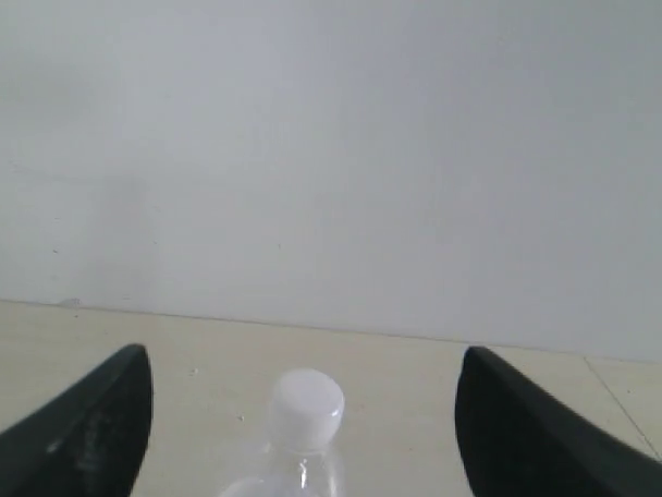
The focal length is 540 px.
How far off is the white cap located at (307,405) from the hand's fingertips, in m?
0.111 m away.
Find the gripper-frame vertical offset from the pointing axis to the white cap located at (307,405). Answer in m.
Shift 0.072 m down.
